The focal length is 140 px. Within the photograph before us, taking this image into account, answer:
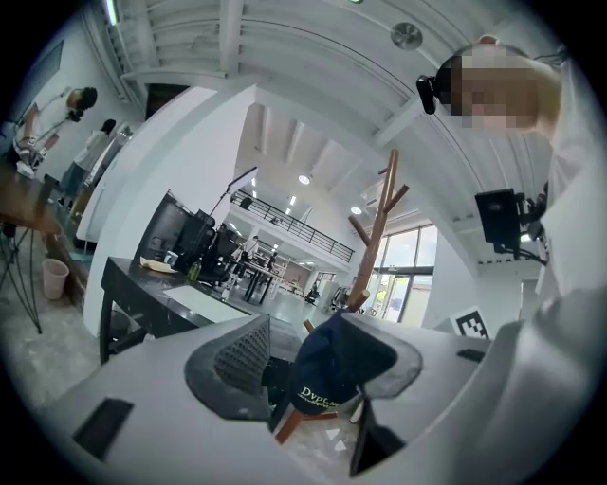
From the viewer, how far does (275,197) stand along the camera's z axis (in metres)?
7.031

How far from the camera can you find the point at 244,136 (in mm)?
5603

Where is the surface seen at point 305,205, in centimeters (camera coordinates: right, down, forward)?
(-1.9, -198.0, 714.7)

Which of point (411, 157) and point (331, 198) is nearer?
point (411, 157)

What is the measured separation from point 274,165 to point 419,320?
8657 millimetres

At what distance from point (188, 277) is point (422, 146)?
2.521 m

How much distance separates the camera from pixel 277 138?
5.426 metres

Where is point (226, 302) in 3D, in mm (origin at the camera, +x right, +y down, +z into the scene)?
(-510, 377, 809)

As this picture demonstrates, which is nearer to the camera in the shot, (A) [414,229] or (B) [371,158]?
(B) [371,158]

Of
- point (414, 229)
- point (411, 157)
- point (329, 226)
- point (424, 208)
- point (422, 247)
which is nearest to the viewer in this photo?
point (411, 157)

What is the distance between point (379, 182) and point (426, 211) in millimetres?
3868

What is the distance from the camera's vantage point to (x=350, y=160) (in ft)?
16.109

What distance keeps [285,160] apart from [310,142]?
1895mm

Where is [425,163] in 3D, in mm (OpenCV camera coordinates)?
(1464, -993, 1323)

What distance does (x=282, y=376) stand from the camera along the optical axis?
1.418ft

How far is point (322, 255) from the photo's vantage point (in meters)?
6.380

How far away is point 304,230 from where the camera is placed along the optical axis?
6.780 meters

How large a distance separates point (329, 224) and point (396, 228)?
124.72 inches

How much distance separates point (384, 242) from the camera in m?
6.414

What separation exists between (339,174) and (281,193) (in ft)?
9.647

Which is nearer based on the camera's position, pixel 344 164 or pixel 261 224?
pixel 344 164

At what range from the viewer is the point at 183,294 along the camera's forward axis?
0.569m

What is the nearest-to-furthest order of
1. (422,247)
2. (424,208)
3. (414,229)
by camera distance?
(424,208) → (422,247) → (414,229)
